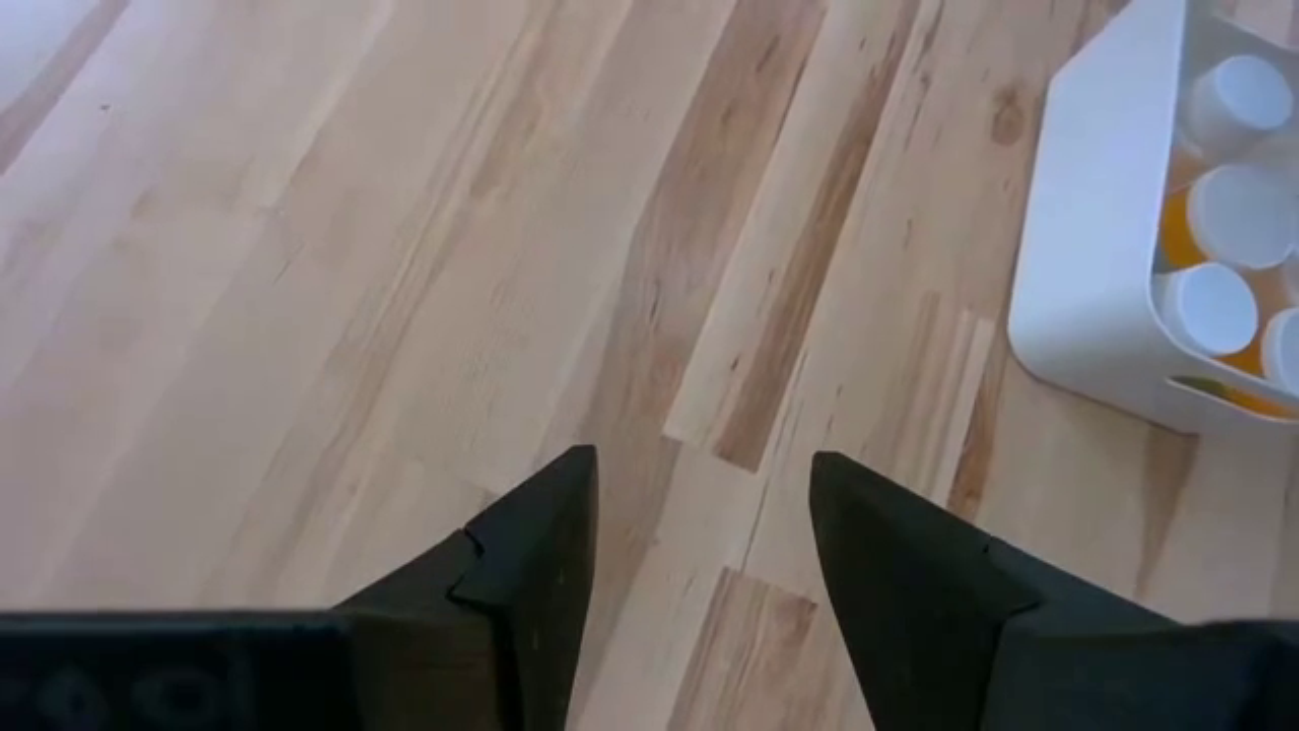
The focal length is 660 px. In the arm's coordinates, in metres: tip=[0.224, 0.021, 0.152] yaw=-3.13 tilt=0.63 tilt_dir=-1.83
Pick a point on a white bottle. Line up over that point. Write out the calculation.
White bottle: pixel (1239, 104)
Going straight down, the gripper lands at: (604, 518)
Gap right in the image ~ 0.251 m
Gap up in the image ~ 0.164 m
Image right, in the arm's axes = (cos(yaw), sin(yaw)) = (cos(-3.13), sin(-3.13)) = (-1.000, -0.012)
Image up, in the arm's axes = (-sin(yaw), cos(yaw)) = (0.012, -1.000)
Move = gap right * image right + gap up * image up = 0.251 * (-1.000, -0.012) + 0.164 * (0.012, -1.000) = (-0.249, -0.167) m
Goal = tip + move = (0.224, 0.021) + (-0.249, -0.167) = (-0.025, -0.146) m
Distance to move = sqrt((-0.249)**2 + (-0.167)**2) = 0.300 m
Lined up already (within 0.02 m)? 0.300 >= 0.02, so no
